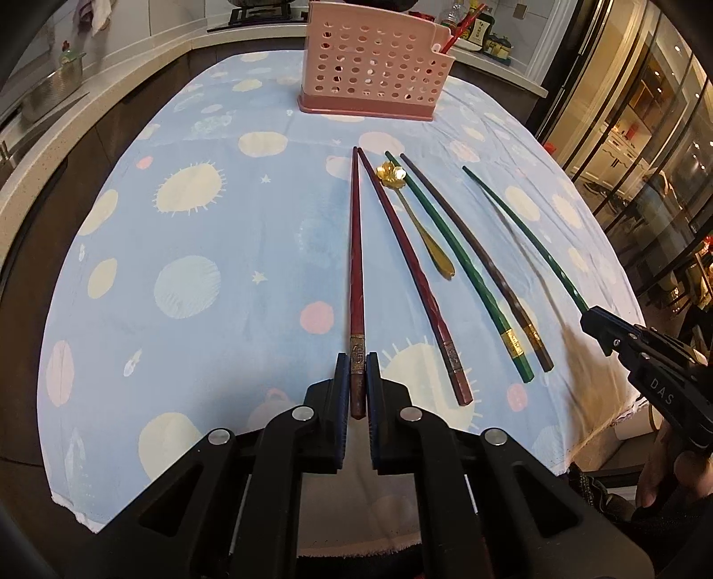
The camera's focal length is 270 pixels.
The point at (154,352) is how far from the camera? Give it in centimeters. 12.5 cm, roughly.
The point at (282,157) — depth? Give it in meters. The point at (282,157) sits about 0.221 m away.
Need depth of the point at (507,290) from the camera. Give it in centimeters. Approximately 18.7 cm.
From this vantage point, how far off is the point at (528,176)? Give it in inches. That's 11.8 in.
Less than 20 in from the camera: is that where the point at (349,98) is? Yep.
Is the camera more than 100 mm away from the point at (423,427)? Nope.
